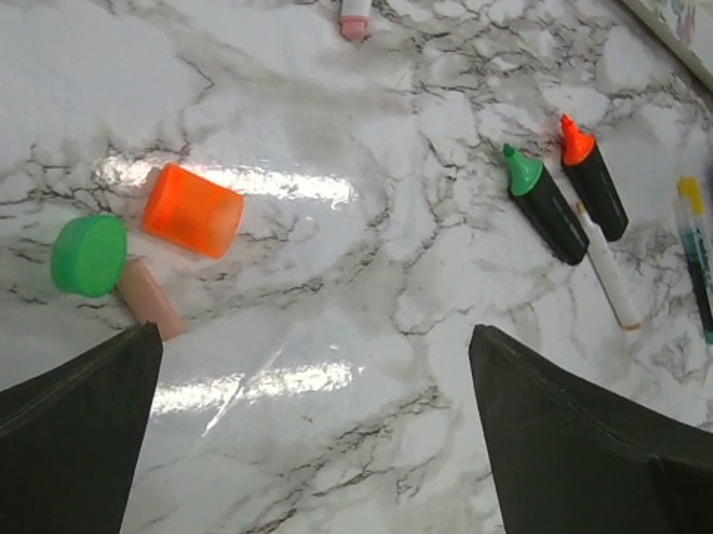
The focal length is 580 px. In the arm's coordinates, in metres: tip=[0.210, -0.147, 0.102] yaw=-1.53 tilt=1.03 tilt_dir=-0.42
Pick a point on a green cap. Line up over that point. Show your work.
Green cap: at (88, 255)
Where the gripper would land: (183, 315)
Offset right in the image ≈ -0.041 m
Offset up in the image ≈ 0.023 m
Image right, in the arm's axes = (cos(yaw), sin(yaw)) = (cos(-1.53), sin(-1.53)) = (0.041, -0.999)
Image up, in the arm's axes = (-sin(yaw), cos(yaw)) = (0.999, 0.041)
Move = offset right * image right + offset up * image up = -0.041 * (0.041, -0.999) + 0.023 * (0.999, 0.041) = (0.021, 0.042) m
New position = tip + move = (0.210, -0.147) + (0.021, 0.042) = (0.231, -0.105) m
Distance to move = sqrt(0.021^2 + 0.042^2) = 0.047 m
Lined up before the move (within 0.02 m)? 0.047 >= 0.02, so no
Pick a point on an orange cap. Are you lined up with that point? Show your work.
Orange cap: at (193, 210)
Where the gripper would land: (183, 315)
Offset right in the image ≈ -0.002 m
Offset up in the image ≈ 0.039 m
Image right, in the arm's axes = (cos(yaw), sin(yaw)) = (cos(-1.53), sin(-1.53)) = (0.041, -0.999)
Image up, in the arm's axes = (-sin(yaw), cos(yaw)) = (0.999, 0.041)
Move = offset right * image right + offset up * image up = -0.002 * (0.041, -0.999) + 0.039 * (0.999, 0.041) = (0.039, 0.004) m
New position = tip + move = (0.210, -0.147) + (0.039, 0.004) = (0.249, -0.143) m
Distance to move = sqrt(0.039^2 + 0.004^2) = 0.039 m
Lined up (within 0.02 m)? 0.039 >= 0.02, so no
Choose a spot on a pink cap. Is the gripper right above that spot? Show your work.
Pink cap: at (148, 296)
Where the gripper would land: (183, 315)
Offset right in the image ≈ -0.016 m
Offset up in the image ≈ 0.009 m
Image right, in the arm's axes = (cos(yaw), sin(yaw)) = (cos(-1.53), sin(-1.53)) = (0.041, -0.999)
Image up, in the arm's axes = (-sin(yaw), cos(yaw)) = (0.999, 0.041)
Move = offset right * image right + offset up * image up = -0.016 * (0.041, -0.999) + 0.009 * (0.999, 0.041) = (0.008, 0.016) m
New position = tip + move = (0.210, -0.147) + (0.008, 0.016) = (0.218, -0.131) m
Distance to move = sqrt(0.008^2 + 0.016^2) = 0.018 m
Lined up (within 0.02 m)? 0.018 < 0.02, so yes
